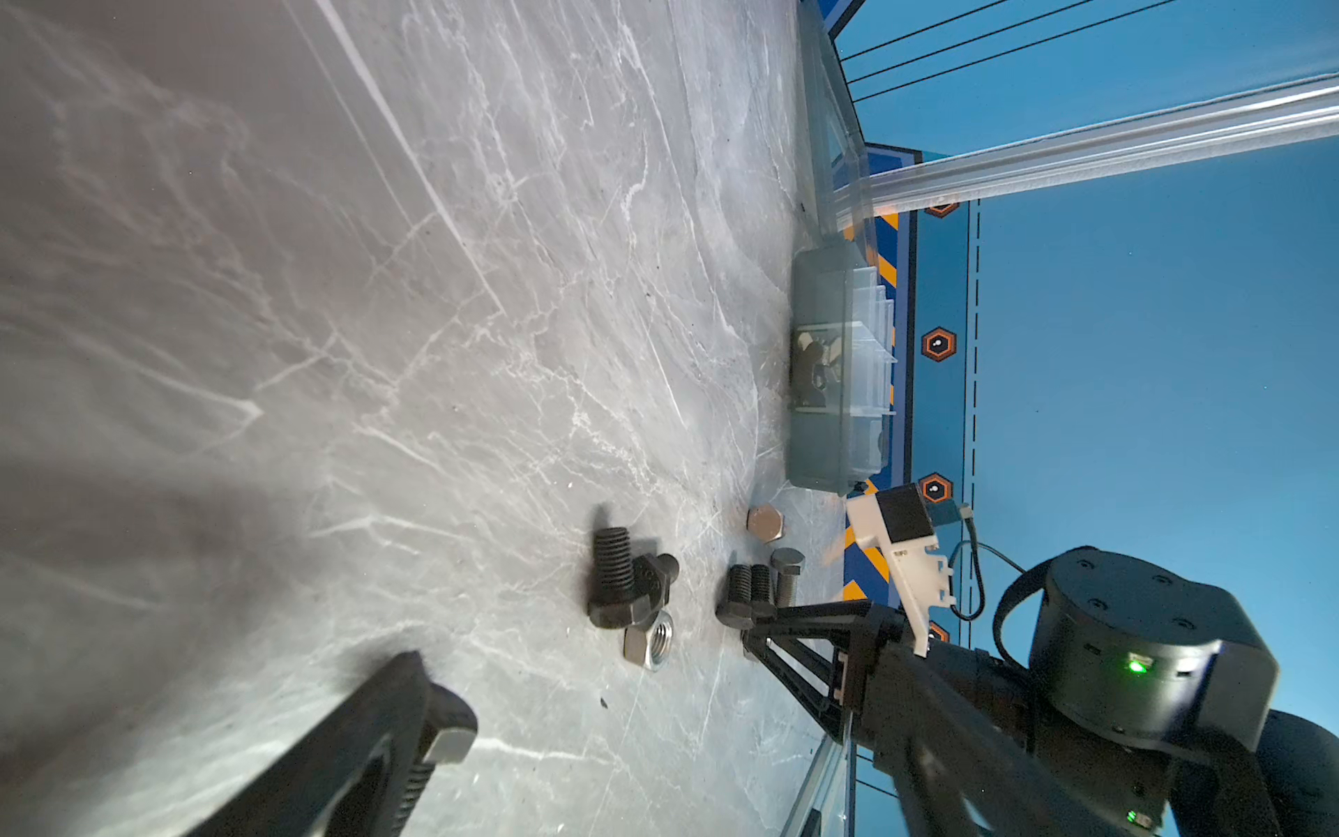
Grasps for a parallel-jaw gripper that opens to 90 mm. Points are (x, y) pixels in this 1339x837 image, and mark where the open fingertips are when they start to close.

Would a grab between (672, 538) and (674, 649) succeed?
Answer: No

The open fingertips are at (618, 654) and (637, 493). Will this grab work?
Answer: Yes

